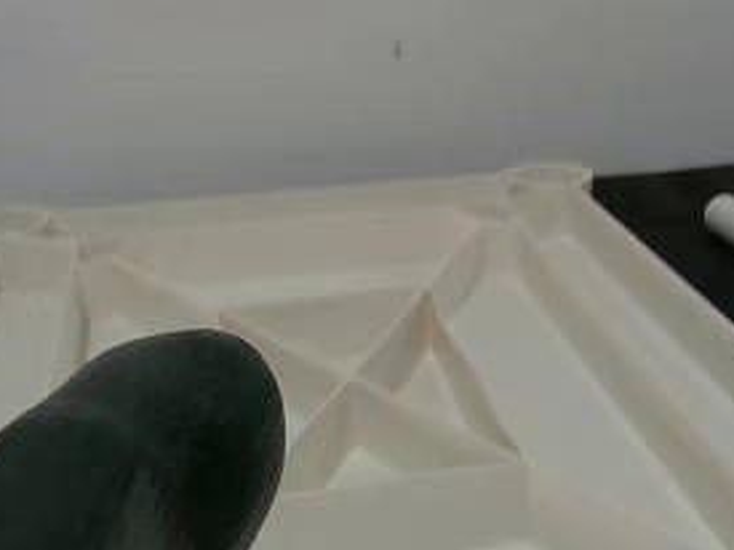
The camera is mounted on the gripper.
Input: Estimate depth: point 388,337.
Output: 481 mm
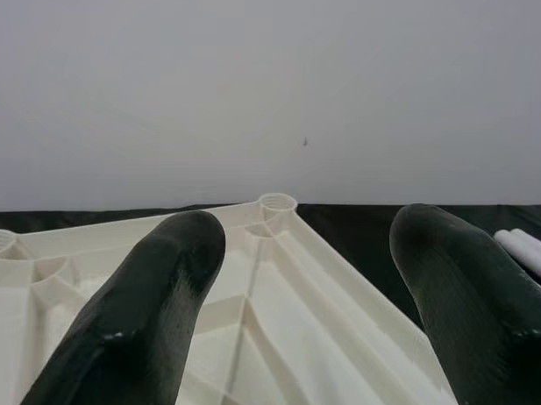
Input: Estimate depth: point 532,247.
Output: 485 mm
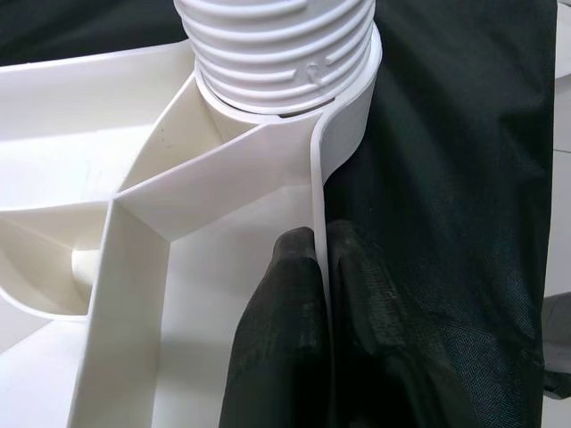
Input: Estimate depth: point 148,304.
Output: 130 mm
